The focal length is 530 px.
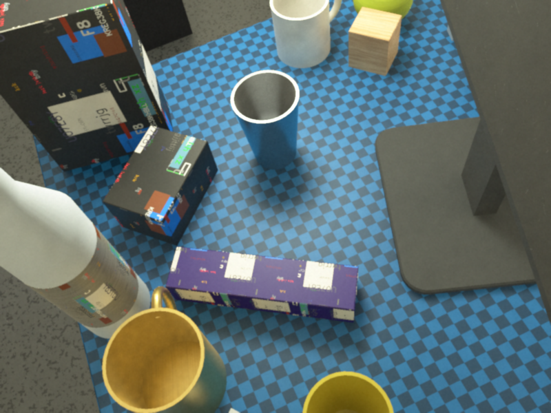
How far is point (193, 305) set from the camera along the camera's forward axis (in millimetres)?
587

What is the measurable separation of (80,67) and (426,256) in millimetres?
423

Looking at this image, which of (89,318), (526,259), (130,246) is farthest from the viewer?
(130,246)

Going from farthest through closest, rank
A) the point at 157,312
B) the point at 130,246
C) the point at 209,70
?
1. the point at 209,70
2. the point at 130,246
3. the point at 157,312

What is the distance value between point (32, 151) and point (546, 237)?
5.358ft

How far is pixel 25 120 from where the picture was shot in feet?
2.002

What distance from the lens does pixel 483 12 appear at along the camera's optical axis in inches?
18.24

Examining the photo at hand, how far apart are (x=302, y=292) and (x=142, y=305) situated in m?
0.175

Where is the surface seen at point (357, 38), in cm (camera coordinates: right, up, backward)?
(10.6, 21.6, -68.7)

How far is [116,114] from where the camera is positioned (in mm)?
637

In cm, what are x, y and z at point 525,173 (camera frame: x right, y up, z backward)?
(19.5, 2.6, -41.5)

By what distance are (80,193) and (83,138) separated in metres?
0.072

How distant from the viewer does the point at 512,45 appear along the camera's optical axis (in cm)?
41.1

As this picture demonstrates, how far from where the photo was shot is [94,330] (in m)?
0.556

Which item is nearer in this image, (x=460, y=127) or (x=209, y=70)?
(x=460, y=127)

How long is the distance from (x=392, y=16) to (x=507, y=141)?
12.37 inches

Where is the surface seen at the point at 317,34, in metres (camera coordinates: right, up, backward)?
(0.055, 0.227, -0.702)

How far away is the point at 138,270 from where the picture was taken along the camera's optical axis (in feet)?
2.023

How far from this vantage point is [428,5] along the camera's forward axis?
0.780 metres

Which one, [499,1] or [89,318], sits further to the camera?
[89,318]

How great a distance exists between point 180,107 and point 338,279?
0.346m

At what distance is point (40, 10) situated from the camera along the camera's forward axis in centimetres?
52.0

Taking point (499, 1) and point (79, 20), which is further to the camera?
point (79, 20)
